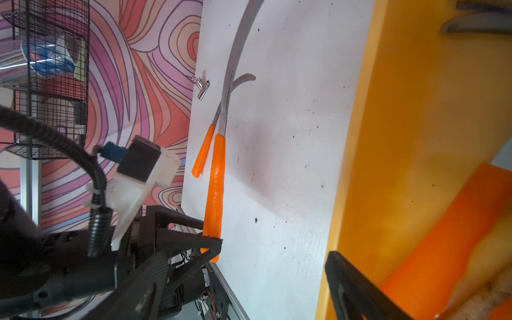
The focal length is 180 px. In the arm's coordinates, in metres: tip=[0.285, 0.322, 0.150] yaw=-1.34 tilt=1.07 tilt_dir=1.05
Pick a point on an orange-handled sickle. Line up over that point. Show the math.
Orange-handled sickle: pixel (248, 77)
Spot straight below the gripper: (361, 231)
Error right in the image ≈ -0.169 m
Error up in the image ≈ 0.239 m
Image right, in the arm's axes = (cos(yaw), sin(yaw)) = (cos(-1.34), sin(-1.34)) = (0.229, -0.973)
Image up, in the arm's axes = (-sin(yaw), cos(yaw)) = (0.973, 0.229)
Move = error right × image right + error up × image up = -0.169 × (0.229, -0.973) + 0.239 × (0.973, 0.229) = (0.194, 0.219) m
Target = tip + move = (0.285, 0.322) + (0.194, 0.219) = (0.479, 0.541) m
Length of the move = √(0.194² + 0.219²) = 0.293 m
Lined up already (within 0.02 m)? 0.293 ≥ 0.02, so no
